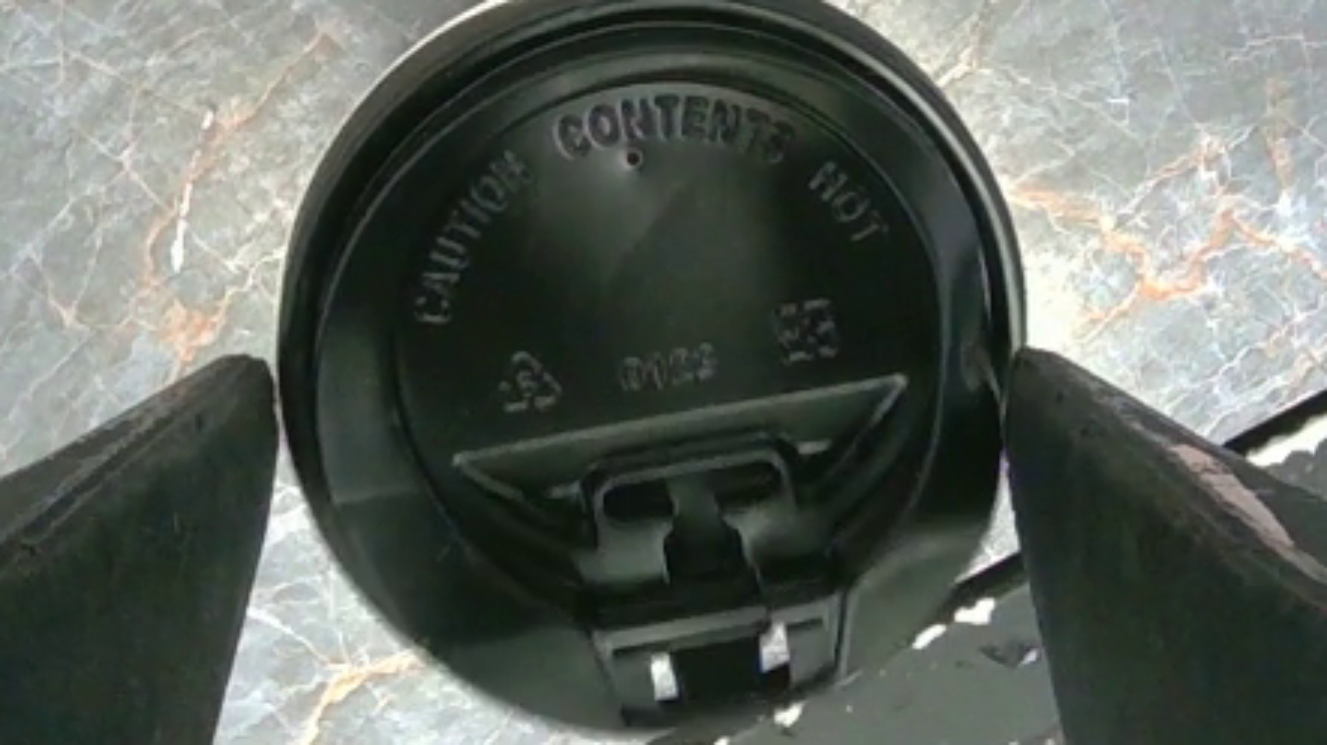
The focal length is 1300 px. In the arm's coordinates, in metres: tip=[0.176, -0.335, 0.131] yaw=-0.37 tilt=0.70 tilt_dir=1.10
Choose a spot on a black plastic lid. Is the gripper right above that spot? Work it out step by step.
Black plastic lid: at (652, 319)
Spot straight below the gripper: (634, 388)
Offset right in the picture ~ 0.002 m
Offset up in the picture ~ 0.009 m
Picture right, in the arm's axes = (cos(yaw), sin(yaw)) = (cos(-0.37), sin(-0.37)) = (0.932, -0.362)
Picture up, in the arm's axes = (-sin(yaw), cos(yaw)) = (0.362, 0.932)
Move = offset right * picture right + offset up * picture up = 0.002 * (0.932, -0.362) + 0.009 * (0.362, 0.932) = (0.005, 0.008) m
Target = tip + move = (0.176, -0.335) + (0.005, 0.008) = (0.181, -0.327) m
Length of the move = sqrt(0.005**2 + 0.008**2) = 0.009 m
Lined up (within 0.02 m)? 0.009 < 0.02, so yes
